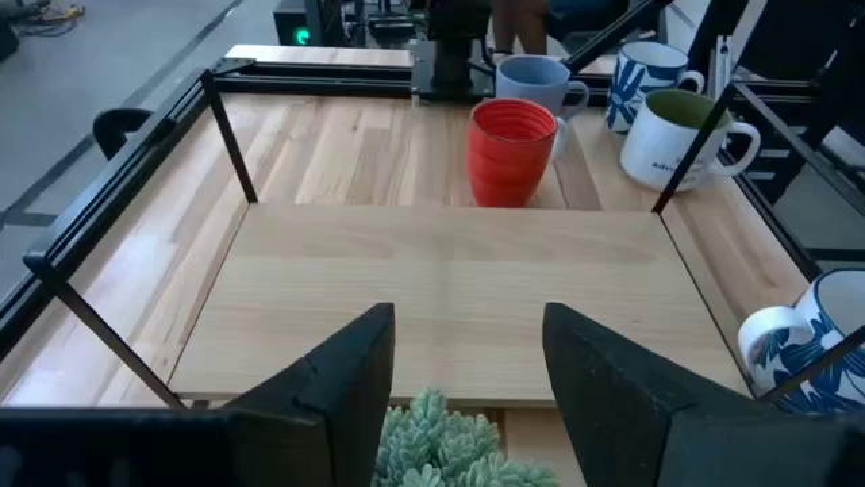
* **the pale wooden board at pixel (469, 265) distance along gripper axis (cm):** 25.2
